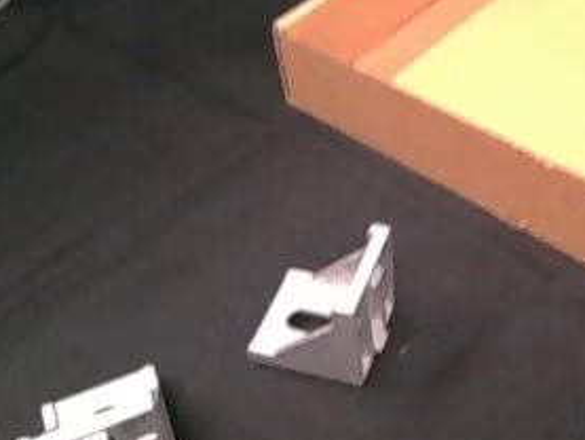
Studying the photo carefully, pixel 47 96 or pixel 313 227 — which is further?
pixel 47 96

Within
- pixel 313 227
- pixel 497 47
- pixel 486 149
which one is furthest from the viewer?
pixel 497 47

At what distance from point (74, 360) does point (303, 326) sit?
7.6 centimetres

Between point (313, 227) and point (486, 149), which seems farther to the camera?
point (313, 227)

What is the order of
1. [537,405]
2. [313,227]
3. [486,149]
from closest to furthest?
[537,405] < [486,149] < [313,227]

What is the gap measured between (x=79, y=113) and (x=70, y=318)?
0.370 ft

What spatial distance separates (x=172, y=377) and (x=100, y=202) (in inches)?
3.58

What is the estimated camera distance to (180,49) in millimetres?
400

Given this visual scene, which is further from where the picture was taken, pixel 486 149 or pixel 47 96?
pixel 47 96

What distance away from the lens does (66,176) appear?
347 millimetres

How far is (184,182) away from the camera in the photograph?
1.106ft

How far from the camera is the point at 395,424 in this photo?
0.252 meters

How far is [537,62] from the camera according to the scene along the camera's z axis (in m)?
0.363

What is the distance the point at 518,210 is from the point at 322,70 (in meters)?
0.096

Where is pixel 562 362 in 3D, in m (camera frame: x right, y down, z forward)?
(0.087, 0.046, 0.259)

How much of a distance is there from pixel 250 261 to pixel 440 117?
0.086m

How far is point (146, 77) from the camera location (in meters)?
0.388

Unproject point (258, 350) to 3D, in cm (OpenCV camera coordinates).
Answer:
(-1.0, 4.2, 27.0)

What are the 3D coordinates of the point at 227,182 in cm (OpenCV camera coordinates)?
(-2.5, -1.5, 33.5)

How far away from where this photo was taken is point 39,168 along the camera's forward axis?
35.3 cm

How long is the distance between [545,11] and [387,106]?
0.422 feet

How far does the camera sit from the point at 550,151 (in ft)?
1.059

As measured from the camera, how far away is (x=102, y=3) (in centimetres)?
43.4
